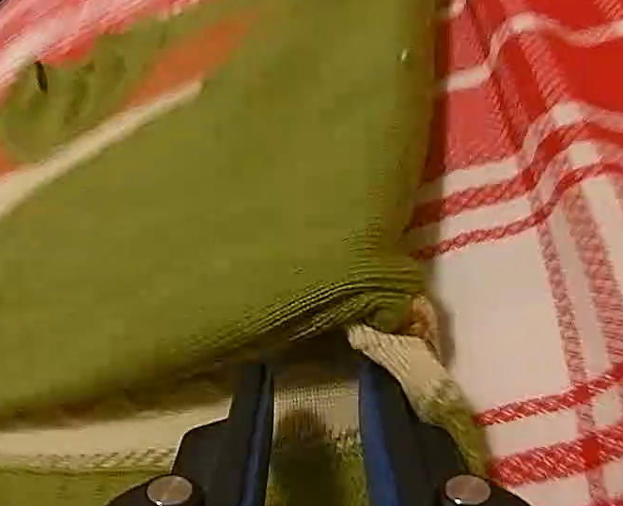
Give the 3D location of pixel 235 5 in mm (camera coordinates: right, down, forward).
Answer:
(-39, -126, 277)

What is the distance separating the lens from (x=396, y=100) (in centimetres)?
16.6

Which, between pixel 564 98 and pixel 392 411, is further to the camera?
pixel 564 98

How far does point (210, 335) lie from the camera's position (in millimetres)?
139

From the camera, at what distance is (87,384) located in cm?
15.8

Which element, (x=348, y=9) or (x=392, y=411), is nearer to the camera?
(x=392, y=411)

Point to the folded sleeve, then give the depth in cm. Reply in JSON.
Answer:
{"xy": [153, 222], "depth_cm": 19.1}

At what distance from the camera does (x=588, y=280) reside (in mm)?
122

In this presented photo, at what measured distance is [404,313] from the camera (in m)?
0.132

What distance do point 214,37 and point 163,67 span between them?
31mm

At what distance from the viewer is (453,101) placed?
18.0 centimetres

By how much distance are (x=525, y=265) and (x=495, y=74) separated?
0.069 metres

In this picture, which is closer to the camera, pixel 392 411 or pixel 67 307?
pixel 392 411

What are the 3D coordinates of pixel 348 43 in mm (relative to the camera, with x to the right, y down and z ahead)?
(13, -72, 193)

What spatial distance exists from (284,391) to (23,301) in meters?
0.122

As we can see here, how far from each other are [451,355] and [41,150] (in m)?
0.249

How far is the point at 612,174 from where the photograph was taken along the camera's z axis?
13.2 centimetres

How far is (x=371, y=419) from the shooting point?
10.3cm
